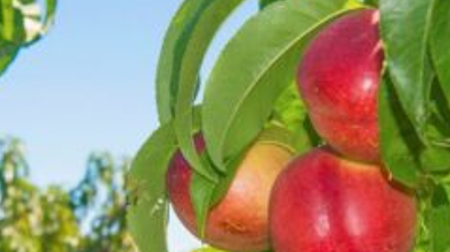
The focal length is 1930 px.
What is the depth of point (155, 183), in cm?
93.8
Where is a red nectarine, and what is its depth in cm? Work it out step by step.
Position in the image: (345, 83)
Edge pixels: (345, 15), (349, 157)
Span in pixels = √((349 - 345)² + (157 - 15)²) = 142 px
Physical span ≈ 6.2 cm
Depth = focal length · physical span / span in pixels = 1930 · 6.2 / 142 = 84.3 cm
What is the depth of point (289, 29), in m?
0.87
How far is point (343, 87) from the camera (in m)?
0.85
